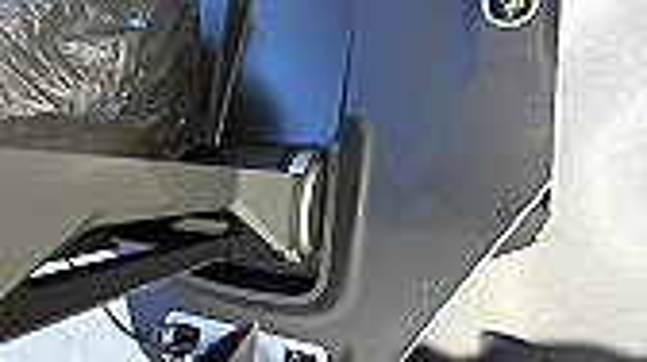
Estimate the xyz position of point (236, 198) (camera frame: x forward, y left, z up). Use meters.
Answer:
(0.248, 0.061, -0.012)

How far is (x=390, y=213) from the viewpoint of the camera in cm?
38.2

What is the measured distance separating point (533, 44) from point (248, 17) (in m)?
0.347

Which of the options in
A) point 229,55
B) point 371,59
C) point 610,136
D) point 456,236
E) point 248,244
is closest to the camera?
point 248,244

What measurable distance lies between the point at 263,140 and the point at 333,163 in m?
0.119

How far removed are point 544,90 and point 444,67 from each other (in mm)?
104

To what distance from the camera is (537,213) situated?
36.1 centimetres

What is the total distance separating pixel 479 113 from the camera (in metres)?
0.377

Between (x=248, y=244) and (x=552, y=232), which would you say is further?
(x=552, y=232)

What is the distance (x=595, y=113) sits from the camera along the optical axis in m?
0.571

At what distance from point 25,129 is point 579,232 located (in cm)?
74.5

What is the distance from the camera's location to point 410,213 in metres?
0.379

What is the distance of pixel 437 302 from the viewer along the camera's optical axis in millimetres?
363

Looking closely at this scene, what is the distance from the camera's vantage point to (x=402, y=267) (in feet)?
1.226

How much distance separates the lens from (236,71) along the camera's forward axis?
18.41 inches

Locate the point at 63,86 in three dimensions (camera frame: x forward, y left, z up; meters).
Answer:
(0.274, 0.204, 0.075)

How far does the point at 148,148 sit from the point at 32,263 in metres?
0.221

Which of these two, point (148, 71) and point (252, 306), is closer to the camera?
point (148, 71)

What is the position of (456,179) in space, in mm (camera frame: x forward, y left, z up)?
(374, -143, 2)

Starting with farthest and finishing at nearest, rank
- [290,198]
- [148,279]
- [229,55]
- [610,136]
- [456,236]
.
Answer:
[610,136] > [229,55] > [456,236] > [290,198] > [148,279]

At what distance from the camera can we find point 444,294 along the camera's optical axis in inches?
14.24

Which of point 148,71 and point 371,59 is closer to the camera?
point 148,71

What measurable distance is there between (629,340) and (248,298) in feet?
2.034
